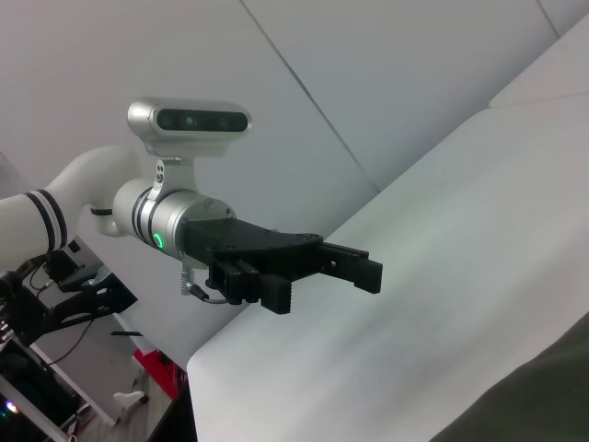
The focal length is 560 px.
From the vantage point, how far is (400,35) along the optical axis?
881mm

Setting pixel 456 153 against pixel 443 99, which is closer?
pixel 456 153

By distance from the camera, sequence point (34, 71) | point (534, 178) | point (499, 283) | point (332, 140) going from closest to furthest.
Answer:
point (499, 283) → point (534, 178) → point (34, 71) → point (332, 140)

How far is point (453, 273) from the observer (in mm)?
522

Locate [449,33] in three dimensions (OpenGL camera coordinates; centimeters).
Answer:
(23.8, 30.2, -89.5)

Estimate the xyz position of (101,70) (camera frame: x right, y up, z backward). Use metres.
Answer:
(-0.277, 0.214, -0.787)

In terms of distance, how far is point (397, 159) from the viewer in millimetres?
917

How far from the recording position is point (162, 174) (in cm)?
45.5

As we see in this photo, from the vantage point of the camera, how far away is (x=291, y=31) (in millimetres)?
846

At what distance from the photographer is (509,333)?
0.40m

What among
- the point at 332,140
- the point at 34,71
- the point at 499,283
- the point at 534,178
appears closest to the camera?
the point at 499,283

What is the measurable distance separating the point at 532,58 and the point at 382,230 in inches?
17.35

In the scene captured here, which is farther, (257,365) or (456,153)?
(456,153)

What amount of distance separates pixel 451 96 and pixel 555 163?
1.220 feet

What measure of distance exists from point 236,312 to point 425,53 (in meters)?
0.51

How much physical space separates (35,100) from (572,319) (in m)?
0.72

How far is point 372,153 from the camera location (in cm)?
90.7

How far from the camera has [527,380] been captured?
0.29m

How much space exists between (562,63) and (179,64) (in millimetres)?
551

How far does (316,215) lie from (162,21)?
0.37 meters

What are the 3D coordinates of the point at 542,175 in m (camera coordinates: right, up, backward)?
(0.245, 0.049, -0.568)

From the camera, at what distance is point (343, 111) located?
2.905 ft
